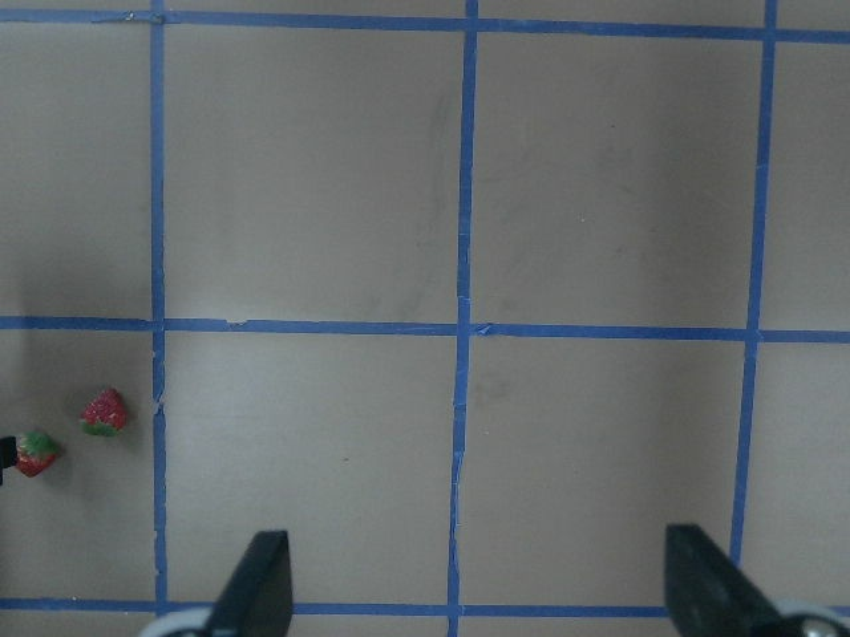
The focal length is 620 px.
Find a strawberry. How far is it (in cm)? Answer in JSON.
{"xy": [104, 417], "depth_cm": 47.3}
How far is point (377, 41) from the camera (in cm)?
47.8
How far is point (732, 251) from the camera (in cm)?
49.8
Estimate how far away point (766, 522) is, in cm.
51.7
